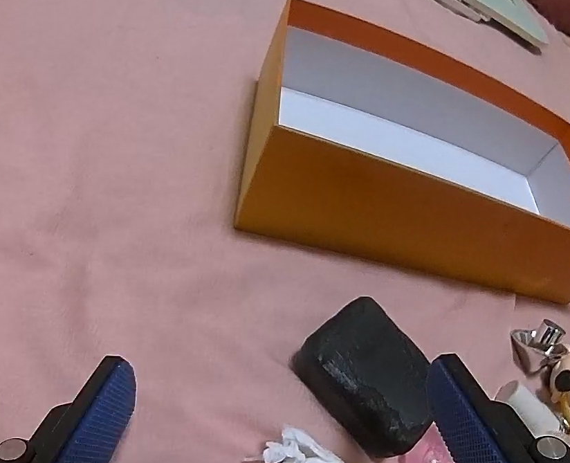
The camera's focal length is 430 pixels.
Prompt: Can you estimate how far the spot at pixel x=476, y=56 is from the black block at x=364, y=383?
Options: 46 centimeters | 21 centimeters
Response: 46 centimeters

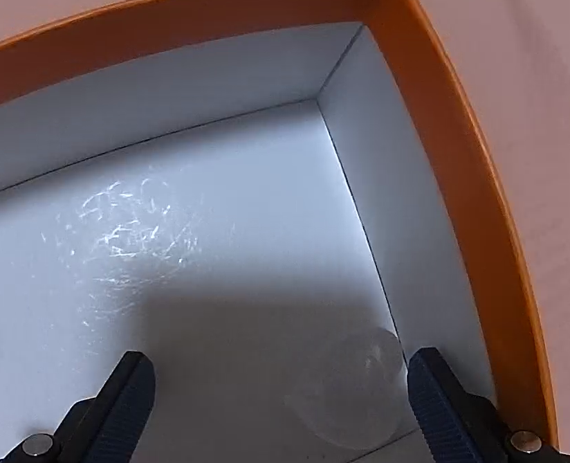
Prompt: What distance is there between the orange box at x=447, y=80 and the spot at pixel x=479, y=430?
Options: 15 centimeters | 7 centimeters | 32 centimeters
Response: 7 centimeters

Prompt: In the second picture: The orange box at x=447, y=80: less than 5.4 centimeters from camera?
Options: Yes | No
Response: No

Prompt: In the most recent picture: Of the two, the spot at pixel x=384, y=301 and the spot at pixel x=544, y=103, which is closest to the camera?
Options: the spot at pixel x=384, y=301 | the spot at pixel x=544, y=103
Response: the spot at pixel x=384, y=301

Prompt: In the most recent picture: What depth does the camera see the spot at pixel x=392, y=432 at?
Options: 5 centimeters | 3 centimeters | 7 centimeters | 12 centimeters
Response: 12 centimeters

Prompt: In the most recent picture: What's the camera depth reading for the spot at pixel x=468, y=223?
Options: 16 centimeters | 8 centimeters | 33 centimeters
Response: 8 centimeters

